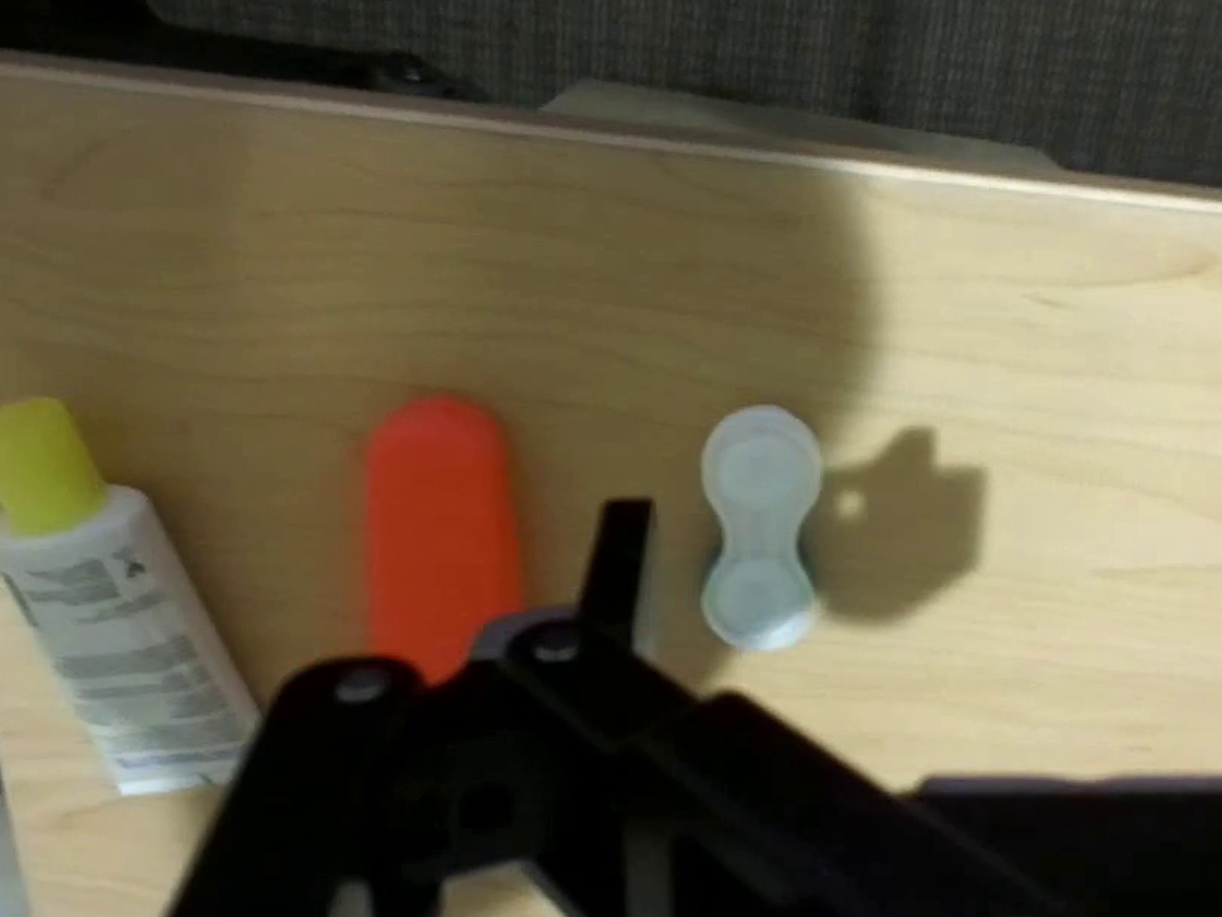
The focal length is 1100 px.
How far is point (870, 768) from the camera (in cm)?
32.8
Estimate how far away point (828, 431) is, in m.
0.286
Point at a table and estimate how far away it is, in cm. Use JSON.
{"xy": [1215, 384], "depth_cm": 28.0}
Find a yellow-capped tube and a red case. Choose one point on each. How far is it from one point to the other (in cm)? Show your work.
Yellow-capped tube: pixel (122, 628), depth ≈ 28.3 cm
Red case: pixel (443, 520), depth ≈ 27.6 cm
Offset in the image plane ≈ 8.9 cm
Depth offset = 28.3 - 27.6 = 0.7 cm
Distance = √(offset in the image plane² + depth offset²) = √(8.9² + 0.7²) = 8.9 cm
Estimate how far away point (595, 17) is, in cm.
96.7
